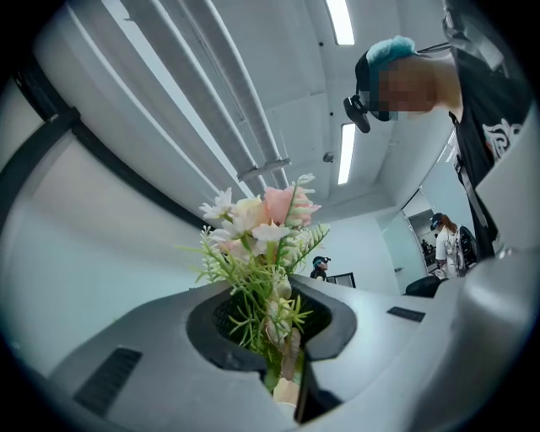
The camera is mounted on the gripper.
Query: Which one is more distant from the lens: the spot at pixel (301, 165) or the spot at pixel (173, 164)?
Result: the spot at pixel (301, 165)
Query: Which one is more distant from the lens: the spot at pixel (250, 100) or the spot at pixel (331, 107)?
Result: the spot at pixel (331, 107)
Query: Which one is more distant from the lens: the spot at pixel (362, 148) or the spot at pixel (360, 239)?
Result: the spot at pixel (360, 239)
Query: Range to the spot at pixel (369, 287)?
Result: 6.8 ft
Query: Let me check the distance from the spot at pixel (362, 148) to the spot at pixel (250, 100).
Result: 9.1 ft
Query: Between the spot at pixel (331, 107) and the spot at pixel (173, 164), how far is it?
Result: 7.5 ft
